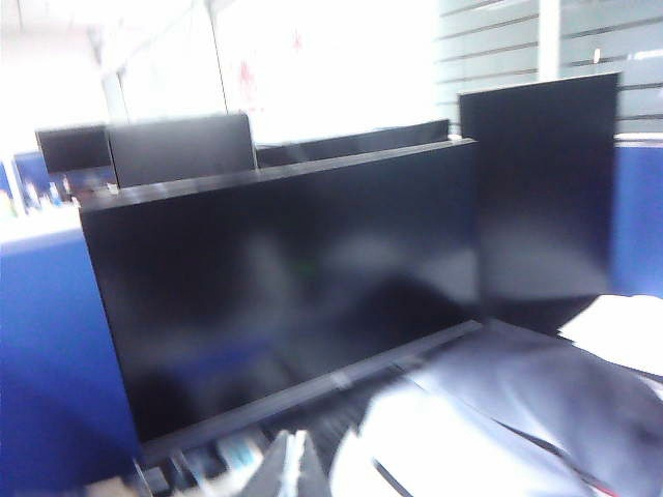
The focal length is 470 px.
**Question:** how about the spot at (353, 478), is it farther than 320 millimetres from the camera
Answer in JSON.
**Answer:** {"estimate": true}

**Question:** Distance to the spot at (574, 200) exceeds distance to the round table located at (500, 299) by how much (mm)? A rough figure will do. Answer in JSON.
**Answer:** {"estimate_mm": null}

